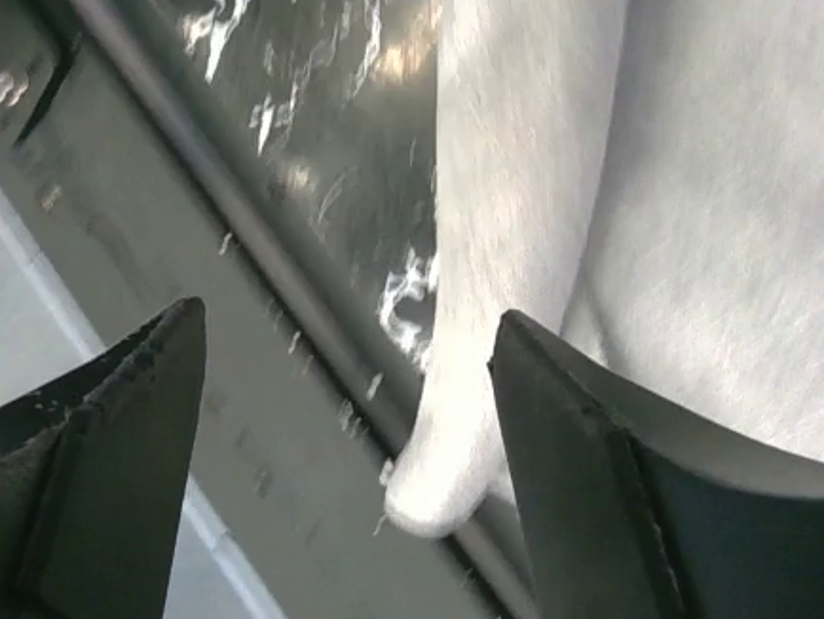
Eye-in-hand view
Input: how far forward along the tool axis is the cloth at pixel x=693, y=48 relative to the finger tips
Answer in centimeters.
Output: 7.5 centimeters
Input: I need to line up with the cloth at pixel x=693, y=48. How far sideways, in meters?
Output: Right by 0.090 meters
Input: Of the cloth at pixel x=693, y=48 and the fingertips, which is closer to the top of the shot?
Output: The cloth at pixel x=693, y=48
